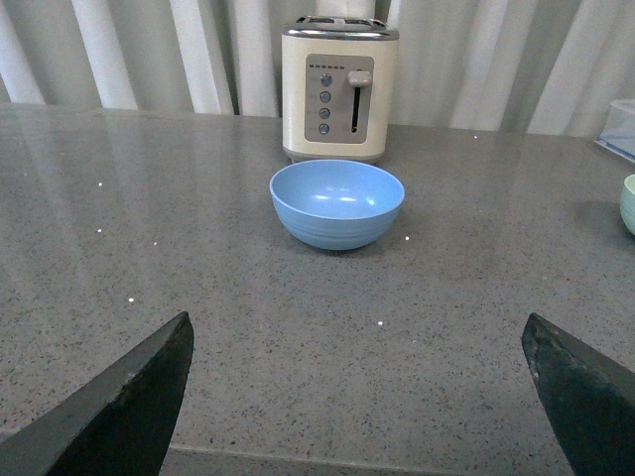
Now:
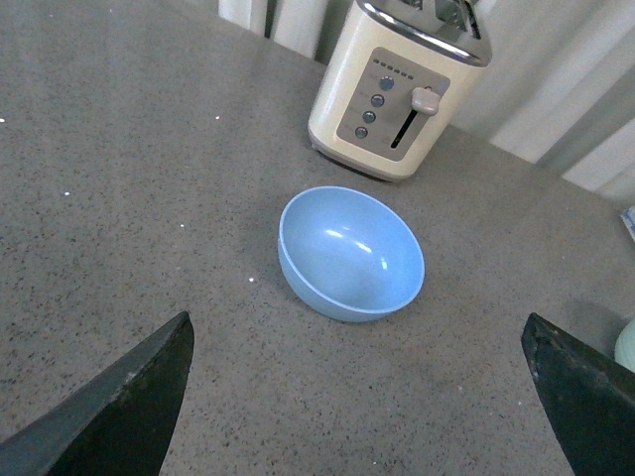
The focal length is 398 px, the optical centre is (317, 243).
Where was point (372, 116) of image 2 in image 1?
[326, 111]
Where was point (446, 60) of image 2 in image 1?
[363, 44]
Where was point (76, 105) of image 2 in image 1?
[95, 183]
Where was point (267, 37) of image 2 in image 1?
[237, 114]
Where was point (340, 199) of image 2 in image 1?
[320, 171]
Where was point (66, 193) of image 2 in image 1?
[98, 231]
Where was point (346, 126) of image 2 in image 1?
[310, 128]
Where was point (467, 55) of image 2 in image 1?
[377, 34]
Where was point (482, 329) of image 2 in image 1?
[486, 237]
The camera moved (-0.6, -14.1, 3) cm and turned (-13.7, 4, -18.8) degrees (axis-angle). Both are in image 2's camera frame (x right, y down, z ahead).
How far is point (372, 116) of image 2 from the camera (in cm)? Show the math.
In image 1: (326, 111)
Lens distortion: small
Without the rotation = (326, 111) rotated by (13.7, -4, 18.8) degrees = (362, 3)
Shift in y = 3 - 116 = -113 px
Pixels from centre = 3 - 243 = -240 px
Depth = (focal length * move down - pixels from centre * move ahead) / shift = (398 * (-14.1) - (-240) * 3) / (-113) = (-5611.8 - (-720)) / (-113) = -4891.8 / (-113) = 43.3 cm
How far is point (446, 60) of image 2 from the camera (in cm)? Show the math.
In image 1: (363, 44)
Lens distortion: small
Without the rotation = (363, 44) rotated by (13.7, -4, 18.8) degrees = (428, -62)
Shift in y = -62 - 60 = -122 px
Pixels from centre = -62 - 243 = -305 px
Depth = (focal length * move down - pixels from centre * move ahead) / shift = (398 * (-14.1) - (-305) * 3) / (-122) = (-5611.8 - (-915)) / (-122) = -4696.8 / (-122) = 38.5 cm
